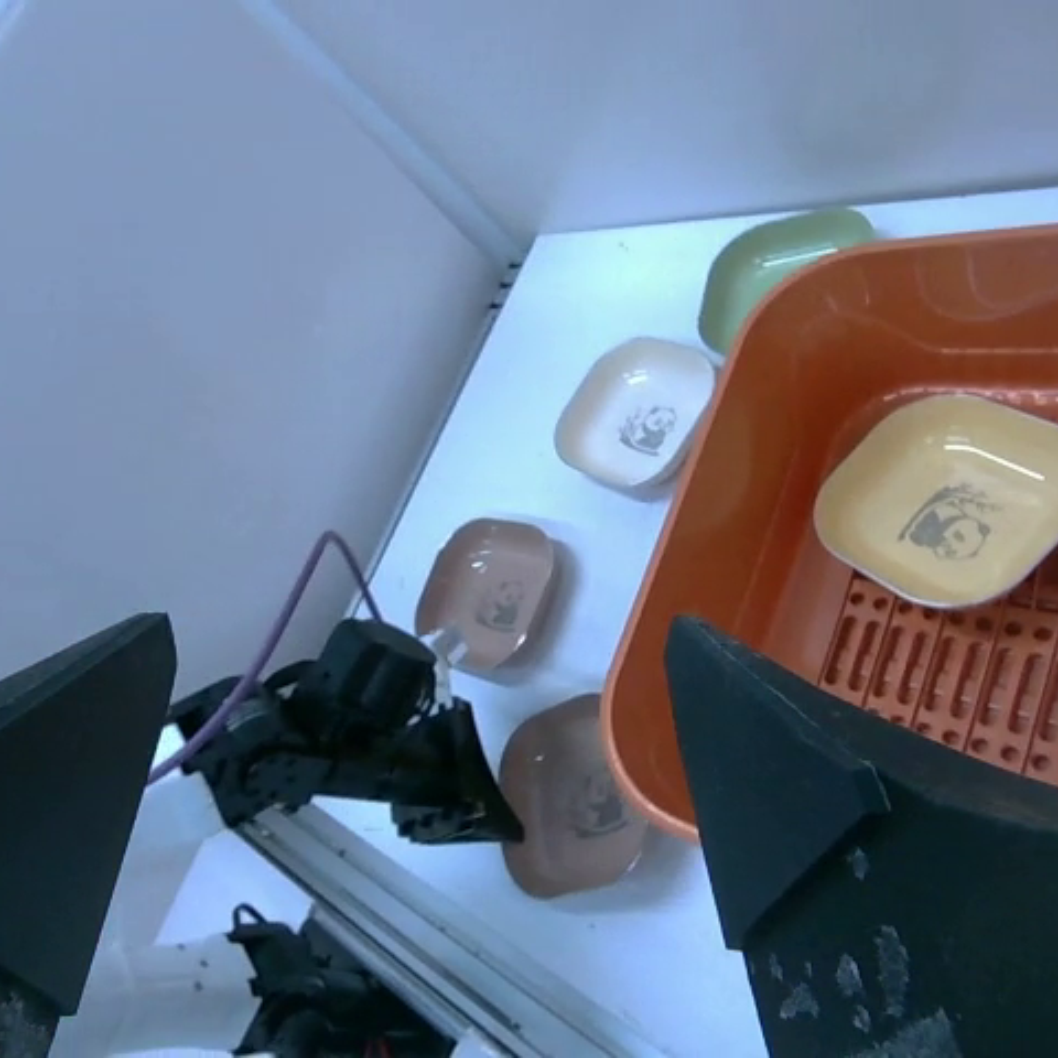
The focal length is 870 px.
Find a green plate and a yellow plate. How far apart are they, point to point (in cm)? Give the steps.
Green plate: at (770, 252), depth ≈ 77.7 cm
Yellow plate: at (962, 490), depth ≈ 57.0 cm
Gap across the image ≈ 22.8 cm
Depth gap = 77.7 - 57.0 = 20.7 cm
Total distance = sqrt(gap across the image^2 + depth gap^2) = sqrt(22.8^2 + 20.7^2) = 30.8 cm
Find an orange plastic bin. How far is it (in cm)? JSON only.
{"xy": [1015, 318], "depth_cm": 53.6}
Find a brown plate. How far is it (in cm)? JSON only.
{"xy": [490, 578], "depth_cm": 84.8}
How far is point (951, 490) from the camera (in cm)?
57.4
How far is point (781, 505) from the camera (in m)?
0.630
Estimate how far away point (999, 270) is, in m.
0.511
